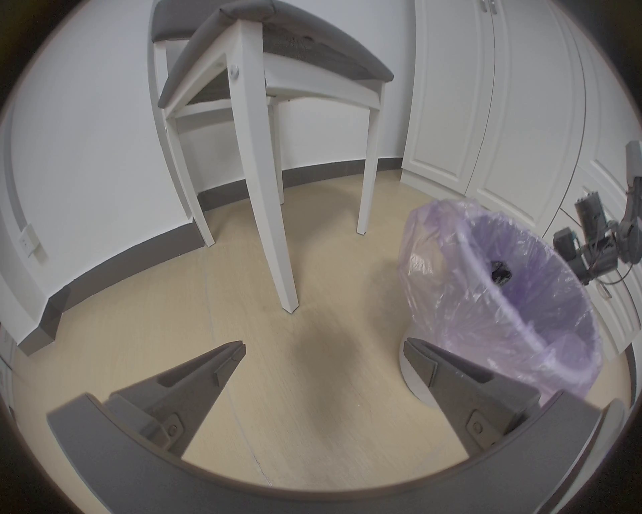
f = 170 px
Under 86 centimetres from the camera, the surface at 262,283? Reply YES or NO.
YES
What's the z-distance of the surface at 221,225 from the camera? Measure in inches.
The camera is 23.2 inches from the surface at 221,225.
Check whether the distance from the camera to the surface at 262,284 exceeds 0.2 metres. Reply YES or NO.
YES
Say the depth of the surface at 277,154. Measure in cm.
57.8 centimetres from the camera.
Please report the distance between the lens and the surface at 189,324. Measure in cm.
30.6 centimetres from the camera.
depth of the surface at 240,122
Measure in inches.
Estimated at 4.9 inches.
